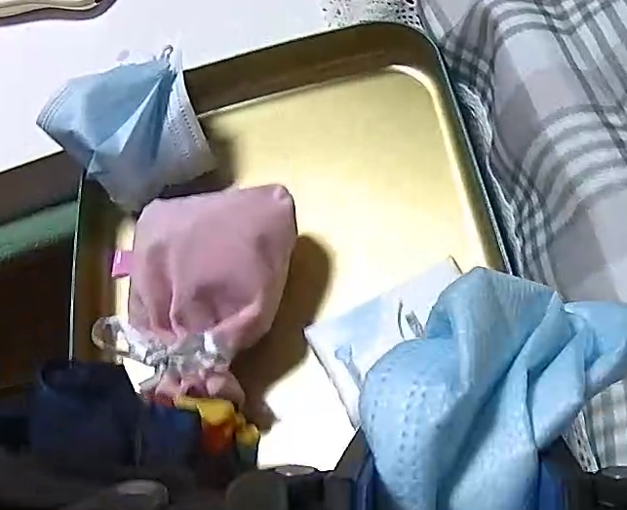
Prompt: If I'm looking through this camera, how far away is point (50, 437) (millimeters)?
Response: ~249 mm

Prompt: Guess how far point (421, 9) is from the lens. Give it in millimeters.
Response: ~372 mm

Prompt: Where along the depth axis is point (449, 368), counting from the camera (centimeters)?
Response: ~12.4 cm

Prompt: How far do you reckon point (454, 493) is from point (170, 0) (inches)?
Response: ~18.7 in

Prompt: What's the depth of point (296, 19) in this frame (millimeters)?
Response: ~467 mm

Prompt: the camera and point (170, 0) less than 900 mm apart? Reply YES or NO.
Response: YES

